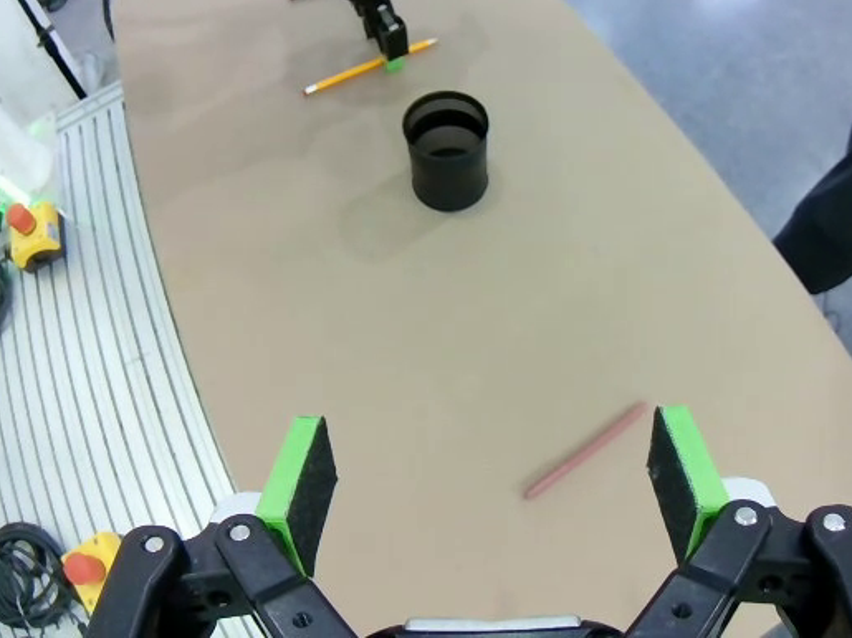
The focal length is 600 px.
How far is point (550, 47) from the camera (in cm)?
73.2
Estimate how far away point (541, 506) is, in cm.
50.1
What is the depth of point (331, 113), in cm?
68.7
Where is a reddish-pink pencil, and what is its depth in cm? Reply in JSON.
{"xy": [637, 410], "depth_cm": 53.5}
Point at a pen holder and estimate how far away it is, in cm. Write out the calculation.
Position in the image: (445, 124)
Edge pixels: (445, 91), (445, 210)
Apparent size = 210 - 91 = 119 px
Physical size ≈ 12.1 cm
Distance from the camera = focal length * physical size / apparent size = 600 * 12.1 / 119 = 61.0 cm
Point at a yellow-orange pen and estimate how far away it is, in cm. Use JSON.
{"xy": [424, 43], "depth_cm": 72.8}
